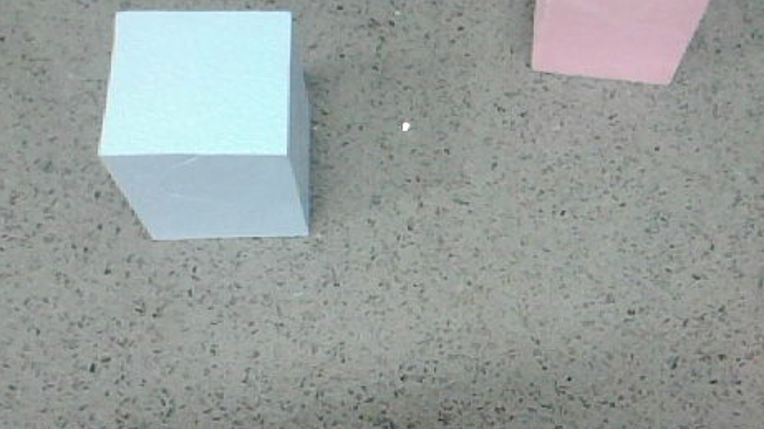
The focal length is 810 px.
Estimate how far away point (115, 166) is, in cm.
26.9
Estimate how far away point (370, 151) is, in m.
0.340
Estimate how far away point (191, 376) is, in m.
0.297
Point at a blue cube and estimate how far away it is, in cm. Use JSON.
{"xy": [204, 139], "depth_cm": 26.7}
